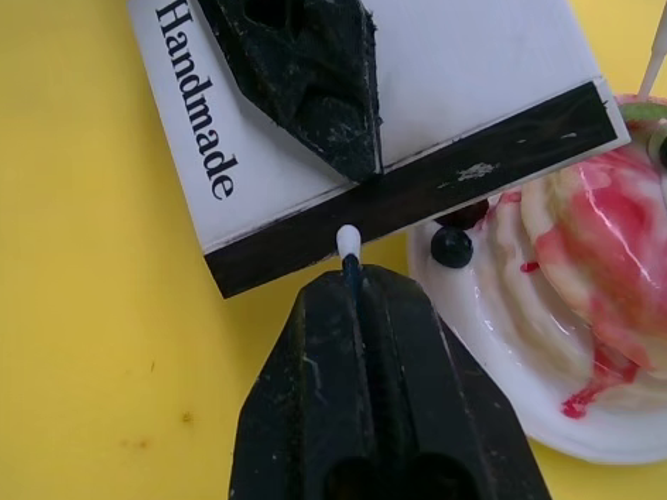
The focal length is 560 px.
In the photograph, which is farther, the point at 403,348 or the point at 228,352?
the point at 228,352

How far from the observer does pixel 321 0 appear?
9.9 centimetres

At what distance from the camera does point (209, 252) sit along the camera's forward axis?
0.405 ft

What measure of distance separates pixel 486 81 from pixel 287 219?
47 mm

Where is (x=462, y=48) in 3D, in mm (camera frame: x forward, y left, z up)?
(101, -24, 37)

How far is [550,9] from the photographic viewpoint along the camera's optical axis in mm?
97

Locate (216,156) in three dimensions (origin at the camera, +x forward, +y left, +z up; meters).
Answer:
(0.122, 0.026, 0.021)

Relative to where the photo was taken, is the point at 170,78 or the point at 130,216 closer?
the point at 170,78

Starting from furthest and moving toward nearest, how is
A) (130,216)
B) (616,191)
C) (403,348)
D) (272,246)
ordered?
(130,216), (616,191), (272,246), (403,348)

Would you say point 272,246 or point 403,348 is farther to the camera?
point 272,246

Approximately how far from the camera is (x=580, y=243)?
146mm

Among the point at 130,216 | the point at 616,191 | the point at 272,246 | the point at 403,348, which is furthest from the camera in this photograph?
the point at 130,216

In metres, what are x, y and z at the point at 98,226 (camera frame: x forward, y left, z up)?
(0.170, 0.074, 0.007)

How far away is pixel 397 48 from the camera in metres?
0.104

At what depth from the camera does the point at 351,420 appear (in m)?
0.062

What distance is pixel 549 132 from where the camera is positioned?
0.317 ft

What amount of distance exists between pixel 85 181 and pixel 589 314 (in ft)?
0.513

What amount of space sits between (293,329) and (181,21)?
0.086 metres

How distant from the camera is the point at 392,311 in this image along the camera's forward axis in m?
0.080

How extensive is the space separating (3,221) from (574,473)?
0.191 m

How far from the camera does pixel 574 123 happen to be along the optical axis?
9.5 cm

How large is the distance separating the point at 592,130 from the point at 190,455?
0.409 ft
